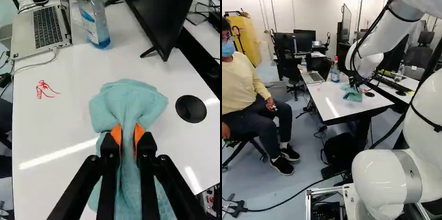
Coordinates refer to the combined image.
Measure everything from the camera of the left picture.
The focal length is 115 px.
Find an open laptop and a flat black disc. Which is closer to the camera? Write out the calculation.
Open laptop: at (40, 30), depth ≈ 46.4 cm
Flat black disc: at (191, 109), depth ≈ 33.6 cm
Compare the depths: 33.6 < 46.4
Closer: flat black disc
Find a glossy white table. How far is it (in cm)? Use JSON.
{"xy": [65, 128], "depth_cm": 31.8}
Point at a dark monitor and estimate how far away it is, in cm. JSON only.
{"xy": [157, 13], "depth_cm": 31.4}
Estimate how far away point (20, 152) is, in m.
0.293
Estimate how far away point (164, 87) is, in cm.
36.9
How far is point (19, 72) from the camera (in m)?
0.399
